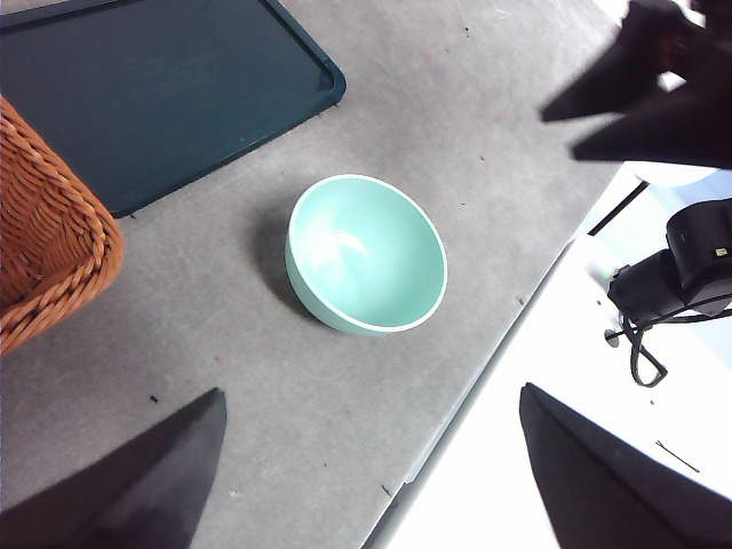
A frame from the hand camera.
Along the gripper's pointing direction, the dark flat tray at 173,80 lies ahead of the fingertips by 32.3 cm.
To center on the dark flat tray at 173,80, the arm must translate left.
